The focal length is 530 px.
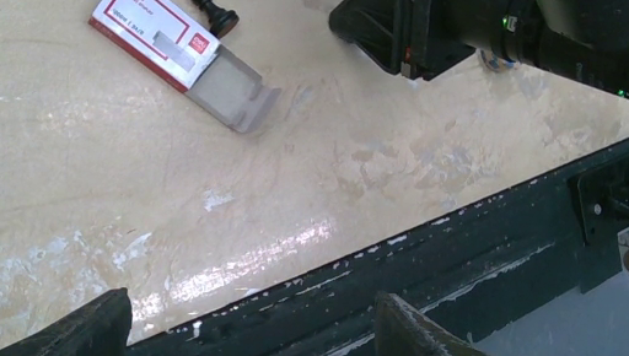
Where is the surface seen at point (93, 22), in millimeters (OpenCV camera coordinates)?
(-125, -88, 297)

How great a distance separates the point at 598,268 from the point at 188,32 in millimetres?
445

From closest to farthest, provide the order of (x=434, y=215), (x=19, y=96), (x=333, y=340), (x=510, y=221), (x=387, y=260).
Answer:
(x=19, y=96) < (x=333, y=340) < (x=387, y=260) < (x=434, y=215) < (x=510, y=221)

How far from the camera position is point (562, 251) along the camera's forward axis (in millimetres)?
498

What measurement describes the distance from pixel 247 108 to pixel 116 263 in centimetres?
13.0

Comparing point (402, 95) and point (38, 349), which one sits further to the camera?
point (402, 95)

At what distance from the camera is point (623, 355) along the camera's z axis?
54.6cm

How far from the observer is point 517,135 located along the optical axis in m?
0.480

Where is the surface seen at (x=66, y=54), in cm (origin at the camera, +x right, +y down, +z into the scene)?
(-14.2, -7.0, 29.7)

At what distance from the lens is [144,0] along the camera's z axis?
0.304 m

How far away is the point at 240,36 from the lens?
1.148 feet

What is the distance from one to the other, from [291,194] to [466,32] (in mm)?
153

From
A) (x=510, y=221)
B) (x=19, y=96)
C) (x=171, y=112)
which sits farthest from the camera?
(x=510, y=221)

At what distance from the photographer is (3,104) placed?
0.280 m

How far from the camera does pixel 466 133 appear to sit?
44.9 centimetres

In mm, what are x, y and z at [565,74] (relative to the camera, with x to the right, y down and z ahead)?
(118, -48, 258)

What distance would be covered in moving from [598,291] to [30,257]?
50.4 cm

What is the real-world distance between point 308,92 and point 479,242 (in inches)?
7.80

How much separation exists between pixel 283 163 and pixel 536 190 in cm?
25.3

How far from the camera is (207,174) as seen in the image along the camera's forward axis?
1.108 feet

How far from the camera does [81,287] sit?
0.979ft

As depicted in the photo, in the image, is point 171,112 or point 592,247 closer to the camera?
point 171,112

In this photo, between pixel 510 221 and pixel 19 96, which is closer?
pixel 19 96
